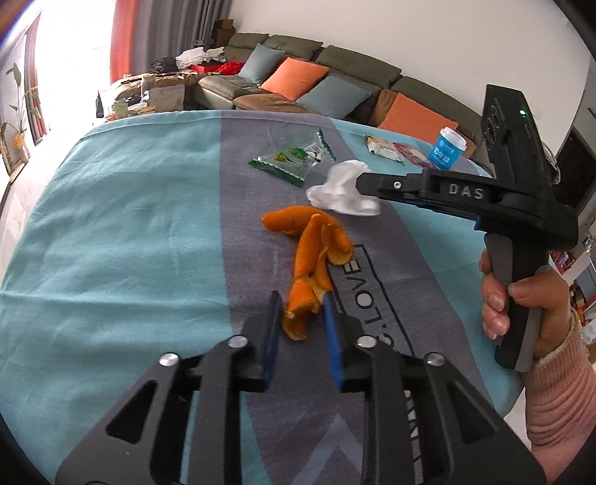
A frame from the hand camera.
Prompt: Can you tell how far the orange peel near (x=308, y=238) is from the camera?
Response: 14.9 centimeters.

Prompt: What is the depth value of the spot at pixel (x=295, y=170)?
Response: 21.2 centimeters.

Prompt: At what distance from the camera does the blue cup near (x=449, y=147) appear?
Response: 37.7 centimeters.

Prompt: Calculate the distance from the blue cup near (x=449, y=147) to the tissue near (x=335, y=190).
Response: 36.8 centimeters.

Prompt: Depth of the green wrapper near (x=291, y=159) from the viewer?
Response: 21.9 centimeters.

Prompt: The sofa near (x=336, y=72) — depth?
Response: 147.4 centimeters.

Prompt: How far does the spot at pixel (x=457, y=207) lie from the point of view of this shot?
Response: 12.8 centimeters.

Prompt: Tell me the distance from the camera to the tissue near (x=335, y=190).
Response: 19.4 centimeters.

